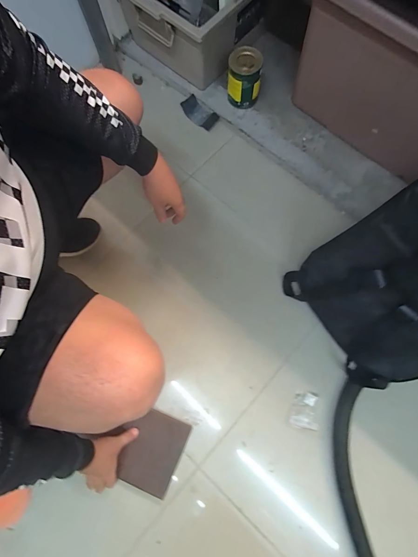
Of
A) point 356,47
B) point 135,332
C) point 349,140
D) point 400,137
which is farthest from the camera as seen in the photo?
point 349,140

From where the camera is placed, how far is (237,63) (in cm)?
90.0

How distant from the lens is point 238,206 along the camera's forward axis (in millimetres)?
938

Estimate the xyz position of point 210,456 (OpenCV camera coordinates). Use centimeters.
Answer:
(0.4, 46.3, 75.1)

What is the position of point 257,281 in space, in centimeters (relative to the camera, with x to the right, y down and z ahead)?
(14.9, 1.1, 88.8)

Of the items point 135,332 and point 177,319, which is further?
point 177,319

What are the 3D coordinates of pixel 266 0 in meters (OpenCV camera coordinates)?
(0.178, -0.860, 0.895)

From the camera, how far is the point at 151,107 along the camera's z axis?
1001 mm

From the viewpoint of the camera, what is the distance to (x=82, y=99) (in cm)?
44.8

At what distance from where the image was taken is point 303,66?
85.2 cm

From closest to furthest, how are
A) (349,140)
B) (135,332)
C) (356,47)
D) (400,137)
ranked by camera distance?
1. (135,332)
2. (356,47)
3. (400,137)
4. (349,140)

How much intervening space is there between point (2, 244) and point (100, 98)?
0.31 meters

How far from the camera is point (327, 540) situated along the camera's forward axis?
0.69 metres

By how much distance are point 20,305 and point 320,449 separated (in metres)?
0.76

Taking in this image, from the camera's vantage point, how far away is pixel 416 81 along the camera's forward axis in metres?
0.67

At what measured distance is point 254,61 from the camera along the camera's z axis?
2.858 feet

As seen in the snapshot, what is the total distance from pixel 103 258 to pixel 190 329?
1.126ft

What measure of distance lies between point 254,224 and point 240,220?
4.9 centimetres

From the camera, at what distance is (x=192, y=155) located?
968mm

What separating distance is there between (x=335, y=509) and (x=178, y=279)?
719 millimetres

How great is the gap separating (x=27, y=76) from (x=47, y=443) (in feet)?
1.79

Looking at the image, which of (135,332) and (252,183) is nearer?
(135,332)

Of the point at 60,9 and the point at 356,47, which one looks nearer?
the point at 356,47
